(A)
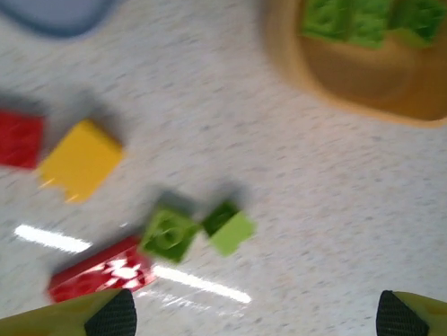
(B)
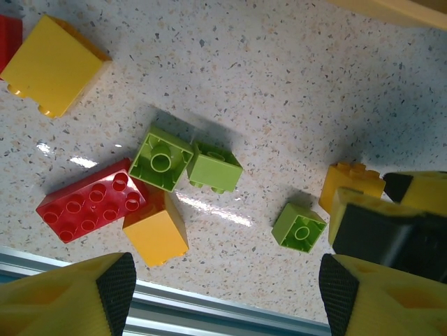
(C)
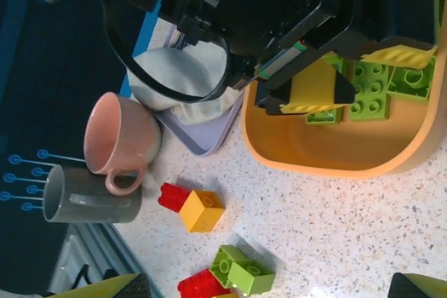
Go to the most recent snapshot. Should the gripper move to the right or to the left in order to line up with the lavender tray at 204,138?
left
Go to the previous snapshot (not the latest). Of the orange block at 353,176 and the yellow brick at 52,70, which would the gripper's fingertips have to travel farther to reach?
orange block
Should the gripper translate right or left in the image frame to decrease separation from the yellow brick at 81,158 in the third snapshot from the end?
left
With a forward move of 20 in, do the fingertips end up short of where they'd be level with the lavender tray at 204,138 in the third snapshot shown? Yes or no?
no
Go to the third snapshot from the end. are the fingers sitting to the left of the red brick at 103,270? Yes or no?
no
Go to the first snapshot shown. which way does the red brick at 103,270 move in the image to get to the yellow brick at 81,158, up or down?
up
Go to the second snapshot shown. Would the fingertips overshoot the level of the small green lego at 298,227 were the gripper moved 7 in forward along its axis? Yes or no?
yes
